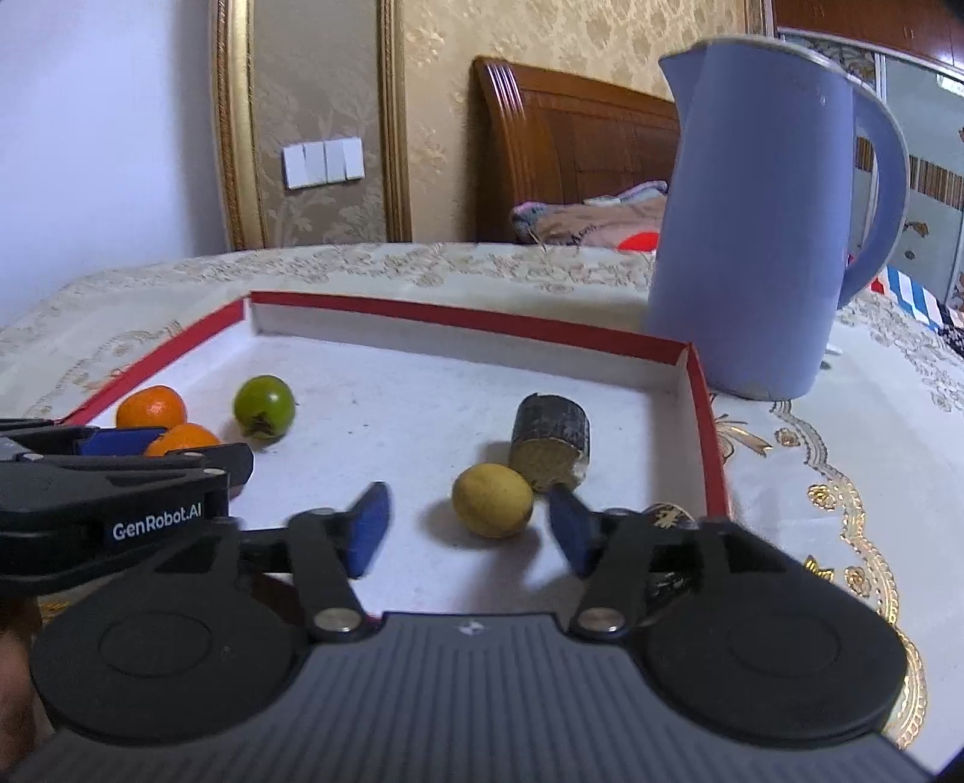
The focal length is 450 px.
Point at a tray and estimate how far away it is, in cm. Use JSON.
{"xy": [406, 395], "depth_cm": 25.5}
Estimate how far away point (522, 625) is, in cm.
5.7
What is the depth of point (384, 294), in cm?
39.6
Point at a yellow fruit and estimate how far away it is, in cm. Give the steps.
Pixel: (490, 496)
Opposite edges: (452, 500), (532, 500)
Apparent span = 532 − 452 = 80 px
Real span ≈ 3.1 cm
Distance = focal length × real span / apparent span = 450 × 3.1 / 80 = 17.4 cm
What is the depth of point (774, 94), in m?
0.174
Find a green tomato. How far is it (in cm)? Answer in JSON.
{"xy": [266, 400], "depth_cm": 20.9}
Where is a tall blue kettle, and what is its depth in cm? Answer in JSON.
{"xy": [751, 281], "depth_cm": 23.2}
